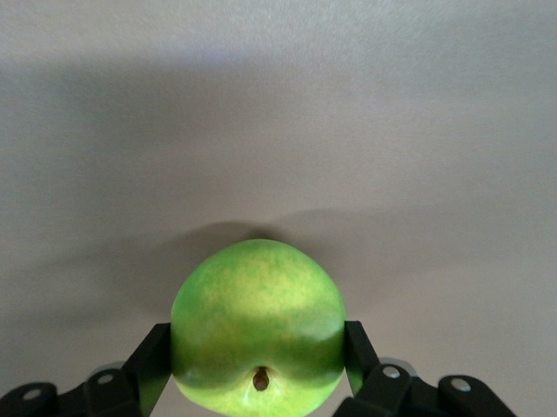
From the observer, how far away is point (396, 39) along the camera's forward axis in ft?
0.510

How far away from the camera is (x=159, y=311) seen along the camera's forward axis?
211mm

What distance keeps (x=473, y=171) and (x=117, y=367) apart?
0.197 m

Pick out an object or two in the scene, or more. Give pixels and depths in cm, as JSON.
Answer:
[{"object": "apple", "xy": [257, 334], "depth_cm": 12.8}]

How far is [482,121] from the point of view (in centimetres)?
17.7

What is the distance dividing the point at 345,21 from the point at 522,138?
11.8 centimetres

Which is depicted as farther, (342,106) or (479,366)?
(479,366)

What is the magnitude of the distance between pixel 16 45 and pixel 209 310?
0.457ft

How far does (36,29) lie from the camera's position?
0.463 feet

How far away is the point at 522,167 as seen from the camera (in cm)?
19.1

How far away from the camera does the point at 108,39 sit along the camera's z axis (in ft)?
0.476

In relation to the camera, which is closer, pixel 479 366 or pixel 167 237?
pixel 167 237

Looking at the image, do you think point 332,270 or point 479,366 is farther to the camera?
point 479,366

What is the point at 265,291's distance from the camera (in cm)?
13.5

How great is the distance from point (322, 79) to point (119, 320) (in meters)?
0.187

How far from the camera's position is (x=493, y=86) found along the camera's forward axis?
0.555 ft

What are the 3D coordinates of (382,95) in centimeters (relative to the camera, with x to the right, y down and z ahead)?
(5.0, -5.7, 16.6)

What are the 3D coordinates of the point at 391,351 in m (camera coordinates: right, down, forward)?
(0.082, 0.105, 0.247)
